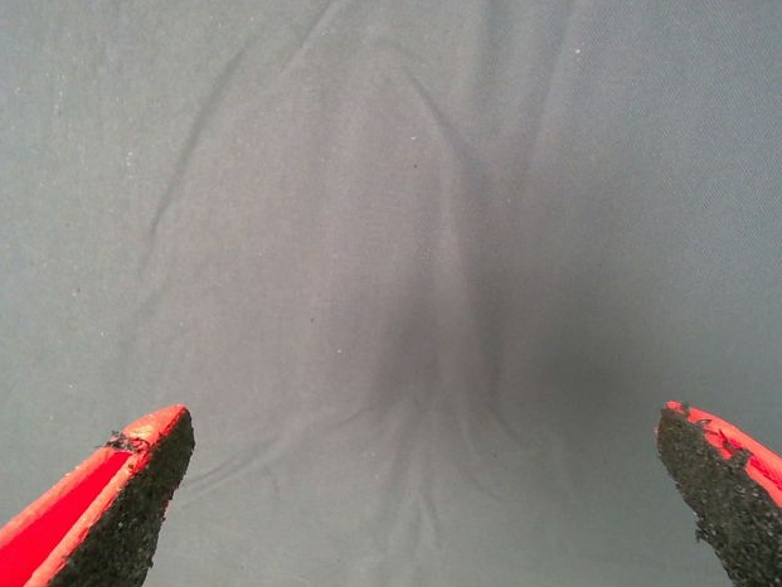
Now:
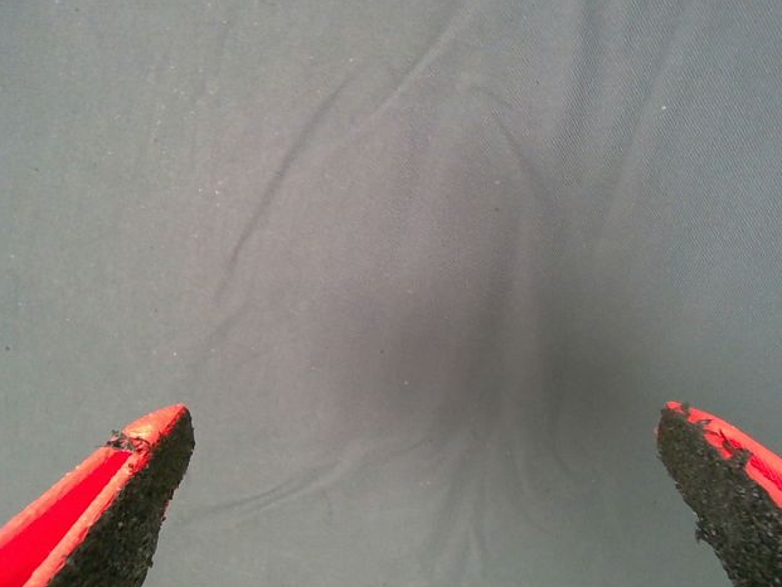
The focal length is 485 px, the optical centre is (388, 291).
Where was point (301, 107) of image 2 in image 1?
[206, 71]
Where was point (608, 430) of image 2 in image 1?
[552, 389]
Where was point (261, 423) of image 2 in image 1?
[197, 401]
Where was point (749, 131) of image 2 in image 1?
[668, 71]
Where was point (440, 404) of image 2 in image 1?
[376, 372]
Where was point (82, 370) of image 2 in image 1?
[9, 356]
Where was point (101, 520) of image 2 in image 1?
on the gripper
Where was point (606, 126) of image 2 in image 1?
[521, 73]
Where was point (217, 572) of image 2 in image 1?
[168, 556]
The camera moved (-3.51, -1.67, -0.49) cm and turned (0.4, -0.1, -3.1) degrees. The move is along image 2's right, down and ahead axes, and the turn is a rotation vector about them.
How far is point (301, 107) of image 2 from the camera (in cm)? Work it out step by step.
Match in image 1: (206, 71)
Lens distortion: small
Without the rotation = (206, 71) rotated by (-0.4, 0.1, 3.1) degrees = (220, 66)
Shift in x = 220 - 301 = -81 px
Pixels from centre = 220 - 388 = -168 px
Depth = (focal length · move right - pixels from centre · move ahead) / shift = (485 · (-3.51) - (-168) · (-0.49)) / (-81) = (-1702.35 - 82.32) / (-81) = -1784.67 / (-81) = 22.0 cm
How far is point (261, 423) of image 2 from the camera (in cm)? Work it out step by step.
Match in image 1: (197, 401)
Lens distortion: small
Without the rotation = (197, 401) rotated by (-0.4, 0.1, 3.1) degrees = (192, 394)
Shift in x = 192 - 261 = -69 px
Pixels from centre = 192 - 388 = -196 px
Depth = (focal length · move right - pixels from centre · move ahead) / shift = (485 · (-3.51) - (-196) · (-0.49)) / (-69) = (-1702.35 - 96.04) / (-69) = -1798.39 / (-69) = 26.1 cm
